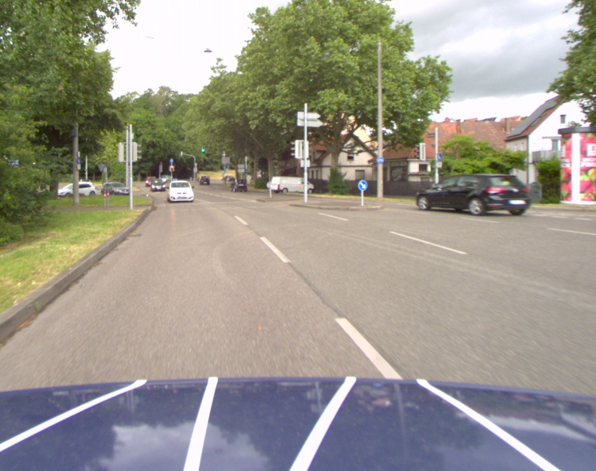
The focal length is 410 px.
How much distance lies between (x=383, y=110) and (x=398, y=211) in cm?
1349

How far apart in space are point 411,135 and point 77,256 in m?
34.6

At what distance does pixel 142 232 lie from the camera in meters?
12.0

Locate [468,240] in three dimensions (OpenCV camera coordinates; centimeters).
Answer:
(375, 3, 1054)

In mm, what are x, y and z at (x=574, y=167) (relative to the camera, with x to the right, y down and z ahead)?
(13319, -3637, 23317)

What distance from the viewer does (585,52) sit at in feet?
85.3

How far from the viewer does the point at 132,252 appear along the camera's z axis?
881 centimetres

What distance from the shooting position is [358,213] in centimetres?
1700

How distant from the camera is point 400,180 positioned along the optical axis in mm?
43177

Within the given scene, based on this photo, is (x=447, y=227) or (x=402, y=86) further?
(x=402, y=86)

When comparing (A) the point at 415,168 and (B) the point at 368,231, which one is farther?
(A) the point at 415,168

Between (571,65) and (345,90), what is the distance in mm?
12798

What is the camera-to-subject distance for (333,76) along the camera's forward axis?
29.5 m

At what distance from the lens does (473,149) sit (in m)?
31.0

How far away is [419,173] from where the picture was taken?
43708mm

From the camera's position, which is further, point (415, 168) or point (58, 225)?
point (415, 168)

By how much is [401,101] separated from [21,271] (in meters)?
30.3

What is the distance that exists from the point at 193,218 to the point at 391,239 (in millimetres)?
8365

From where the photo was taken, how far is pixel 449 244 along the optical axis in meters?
9.75

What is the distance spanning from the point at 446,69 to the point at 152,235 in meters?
31.3

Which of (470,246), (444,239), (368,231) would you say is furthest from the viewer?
(368,231)

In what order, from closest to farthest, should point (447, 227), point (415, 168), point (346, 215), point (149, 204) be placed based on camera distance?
point (447, 227) < point (346, 215) < point (149, 204) < point (415, 168)

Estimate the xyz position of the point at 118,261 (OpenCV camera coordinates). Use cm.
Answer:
(-366, 56, 789)
